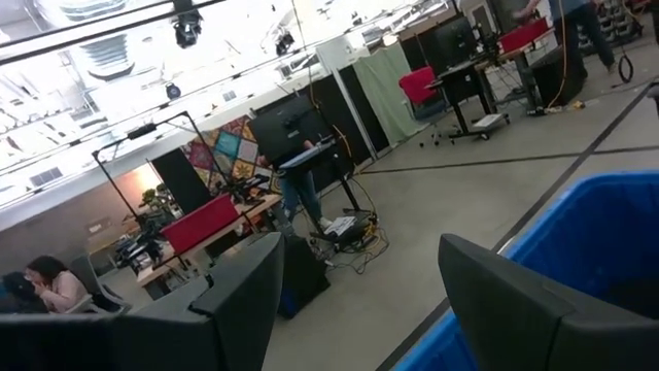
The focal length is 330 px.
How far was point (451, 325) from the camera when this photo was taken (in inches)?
14.58

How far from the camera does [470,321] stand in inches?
3.45

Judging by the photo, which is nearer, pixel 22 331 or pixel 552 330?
pixel 22 331

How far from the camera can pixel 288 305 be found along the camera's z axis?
2489mm

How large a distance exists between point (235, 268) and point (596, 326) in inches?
2.73

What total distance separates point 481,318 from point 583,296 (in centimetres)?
2.4

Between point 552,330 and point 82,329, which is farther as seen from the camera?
point 552,330

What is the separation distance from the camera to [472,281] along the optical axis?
86 millimetres

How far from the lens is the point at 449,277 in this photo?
9.9cm

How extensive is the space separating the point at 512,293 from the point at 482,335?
0.019 m

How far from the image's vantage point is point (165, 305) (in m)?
0.062

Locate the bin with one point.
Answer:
(556,254)

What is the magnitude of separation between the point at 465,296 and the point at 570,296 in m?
0.028

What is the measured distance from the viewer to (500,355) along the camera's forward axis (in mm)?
75

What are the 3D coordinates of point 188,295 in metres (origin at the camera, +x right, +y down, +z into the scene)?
(-0.028, 0.022, 0.066)

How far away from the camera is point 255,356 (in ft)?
0.268

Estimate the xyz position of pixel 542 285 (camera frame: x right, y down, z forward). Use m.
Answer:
(0.044, 0.021, 0.069)
